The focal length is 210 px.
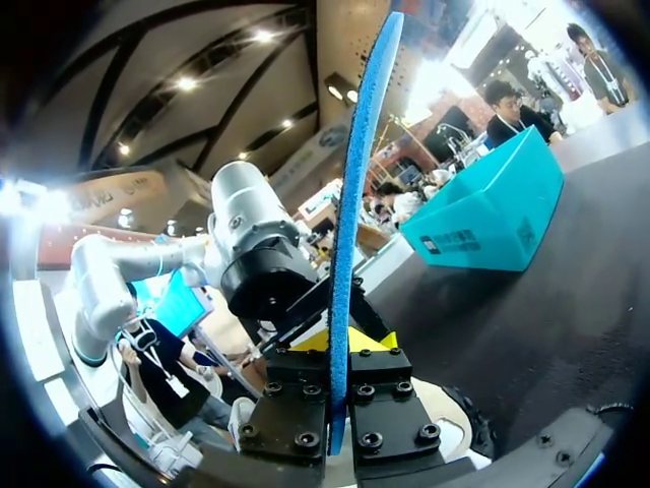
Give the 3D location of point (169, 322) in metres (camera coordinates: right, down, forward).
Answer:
(-1.200, 0.512, 1.083)

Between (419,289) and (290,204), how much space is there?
6856mm

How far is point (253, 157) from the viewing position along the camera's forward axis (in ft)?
20.456

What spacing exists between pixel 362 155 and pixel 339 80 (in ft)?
23.971

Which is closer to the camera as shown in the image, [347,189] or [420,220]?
[347,189]

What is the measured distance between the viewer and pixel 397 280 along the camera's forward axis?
26.97 inches

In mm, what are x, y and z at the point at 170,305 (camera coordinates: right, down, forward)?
(-1174, 384, 1099)

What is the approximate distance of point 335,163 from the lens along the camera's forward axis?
6425 mm

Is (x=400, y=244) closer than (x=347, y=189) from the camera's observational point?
No

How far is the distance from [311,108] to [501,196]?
24.541 ft

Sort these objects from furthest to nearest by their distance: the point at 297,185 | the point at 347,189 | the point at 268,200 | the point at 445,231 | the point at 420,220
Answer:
1. the point at 297,185
2. the point at 420,220
3. the point at 445,231
4. the point at 268,200
5. the point at 347,189

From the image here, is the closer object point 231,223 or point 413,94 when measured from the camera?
point 231,223

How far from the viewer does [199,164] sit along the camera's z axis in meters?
4.950

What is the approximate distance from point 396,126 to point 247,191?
21.243 feet

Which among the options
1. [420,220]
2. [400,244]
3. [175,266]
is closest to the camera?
[420,220]

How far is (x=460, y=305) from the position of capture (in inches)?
12.30

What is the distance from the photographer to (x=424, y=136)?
5.160 m

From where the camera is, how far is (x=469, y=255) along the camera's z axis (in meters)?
0.354

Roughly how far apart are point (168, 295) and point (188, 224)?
407.5cm

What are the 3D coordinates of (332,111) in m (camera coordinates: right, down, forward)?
(-0.236, -4.548, 5.967)

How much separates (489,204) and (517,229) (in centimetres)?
6.2

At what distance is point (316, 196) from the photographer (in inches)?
269.99

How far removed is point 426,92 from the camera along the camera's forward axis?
4.216 meters
